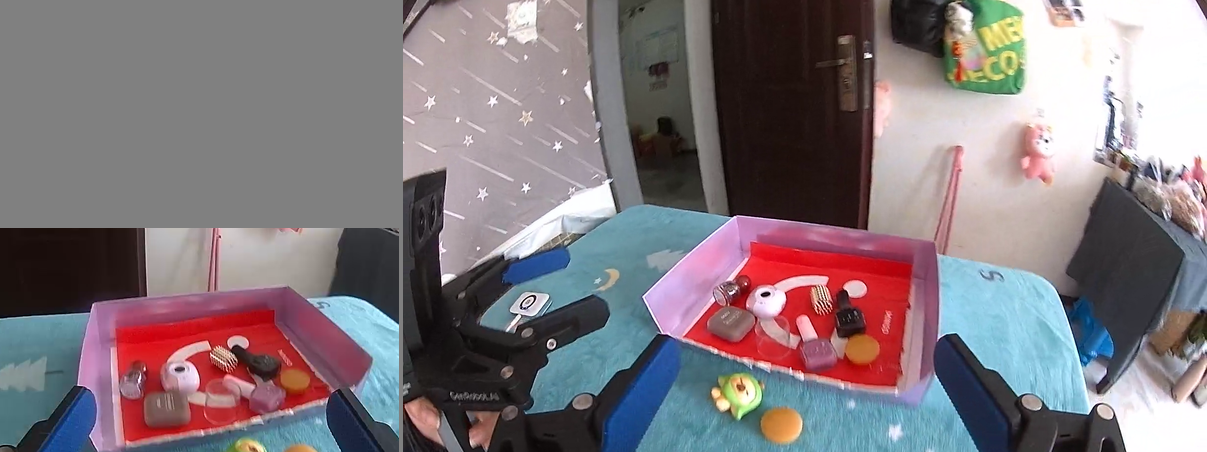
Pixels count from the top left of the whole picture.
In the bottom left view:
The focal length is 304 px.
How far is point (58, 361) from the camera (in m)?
0.38
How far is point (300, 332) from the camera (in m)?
0.45
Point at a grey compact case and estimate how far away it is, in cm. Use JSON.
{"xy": [166, 408], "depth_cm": 29.0}
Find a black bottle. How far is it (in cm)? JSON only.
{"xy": [257, 363], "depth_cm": 36.7}
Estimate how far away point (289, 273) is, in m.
1.56
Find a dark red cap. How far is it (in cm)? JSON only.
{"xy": [133, 379], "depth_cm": 32.5}
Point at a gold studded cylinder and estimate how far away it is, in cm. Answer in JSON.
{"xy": [223, 358], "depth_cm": 38.1}
